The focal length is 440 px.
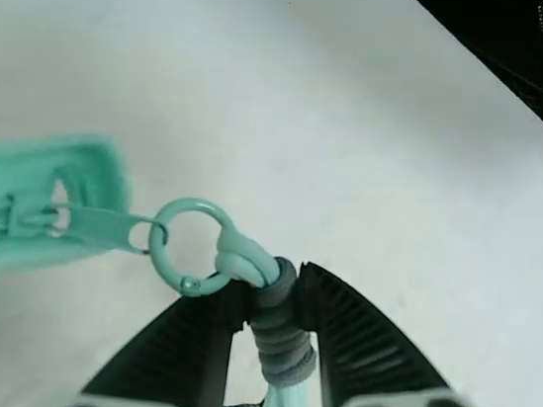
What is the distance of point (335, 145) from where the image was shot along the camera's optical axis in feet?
0.941

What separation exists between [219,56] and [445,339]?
0.225 metres

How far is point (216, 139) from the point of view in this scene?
0.268m

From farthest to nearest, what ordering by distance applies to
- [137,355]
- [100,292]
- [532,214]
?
[532,214] → [100,292] → [137,355]

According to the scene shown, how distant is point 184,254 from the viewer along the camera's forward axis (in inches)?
9.75

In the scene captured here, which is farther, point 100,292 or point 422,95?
point 422,95

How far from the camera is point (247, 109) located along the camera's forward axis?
0.915 ft

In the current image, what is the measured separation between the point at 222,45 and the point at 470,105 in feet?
0.603

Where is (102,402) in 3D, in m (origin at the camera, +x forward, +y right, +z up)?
(0.079, -0.029, -0.035)

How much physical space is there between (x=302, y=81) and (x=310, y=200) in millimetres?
81

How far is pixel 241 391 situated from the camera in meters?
0.234

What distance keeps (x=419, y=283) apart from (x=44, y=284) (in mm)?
210

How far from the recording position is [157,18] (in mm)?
281

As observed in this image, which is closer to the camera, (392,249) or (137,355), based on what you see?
(137,355)

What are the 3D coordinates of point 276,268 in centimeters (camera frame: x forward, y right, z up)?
(13.0, 0.1, -1.9)

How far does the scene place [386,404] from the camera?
0.078 metres

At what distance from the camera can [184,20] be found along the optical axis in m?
0.285

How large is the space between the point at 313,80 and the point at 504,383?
22.8 cm

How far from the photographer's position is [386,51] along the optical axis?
1.040 ft

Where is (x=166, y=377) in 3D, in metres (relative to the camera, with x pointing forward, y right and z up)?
(0.089, -0.021, -0.034)

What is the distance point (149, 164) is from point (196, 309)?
159 mm

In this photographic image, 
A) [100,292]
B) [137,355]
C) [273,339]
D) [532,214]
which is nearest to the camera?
[137,355]
